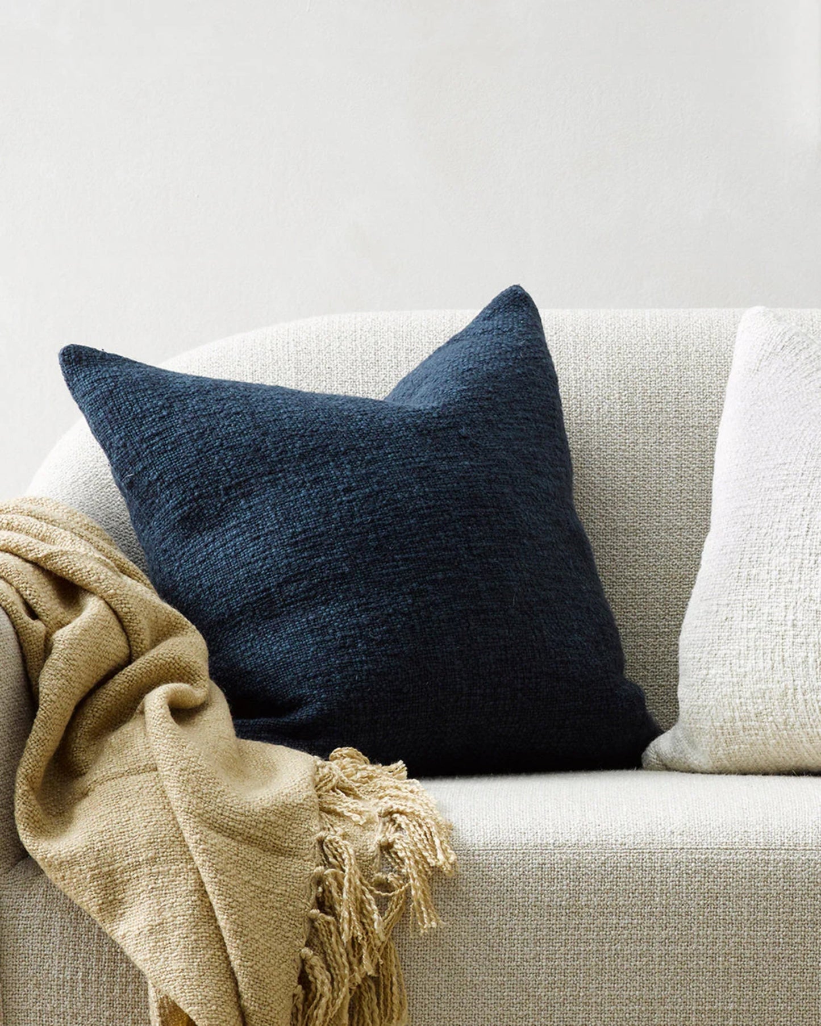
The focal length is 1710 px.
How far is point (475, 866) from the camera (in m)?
1.259
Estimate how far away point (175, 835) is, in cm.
123.4
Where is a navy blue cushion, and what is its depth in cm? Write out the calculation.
Location: (381, 554)
Opposite edges: (61, 357), (656, 730)
Size in pixels = sqrt((656 - 61)**2 + (730 - 357)**2) = 702 px
Real size ~ 62.0 cm
Distance = focal length * real size / size in pixels = 1710 * 62.0 / 702 = 151.0 cm
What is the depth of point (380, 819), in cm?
130.4
